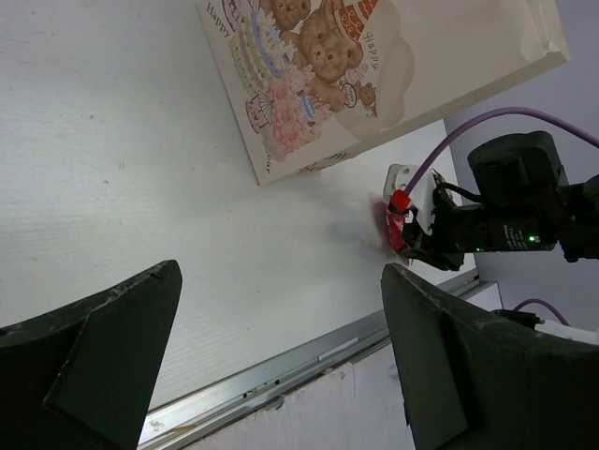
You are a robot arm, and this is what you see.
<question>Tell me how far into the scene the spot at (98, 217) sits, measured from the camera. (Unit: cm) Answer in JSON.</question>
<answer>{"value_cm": 29.5}</answer>
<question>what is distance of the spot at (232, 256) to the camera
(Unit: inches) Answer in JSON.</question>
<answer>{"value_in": 14.6}</answer>
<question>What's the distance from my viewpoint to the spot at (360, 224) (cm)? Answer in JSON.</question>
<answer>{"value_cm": 51.4}</answer>
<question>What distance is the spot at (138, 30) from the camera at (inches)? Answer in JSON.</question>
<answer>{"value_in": 13.5}</answer>
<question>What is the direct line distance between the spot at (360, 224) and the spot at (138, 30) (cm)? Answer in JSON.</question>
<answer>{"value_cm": 34.6}</answer>
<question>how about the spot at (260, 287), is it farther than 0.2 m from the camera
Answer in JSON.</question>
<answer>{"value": true}</answer>
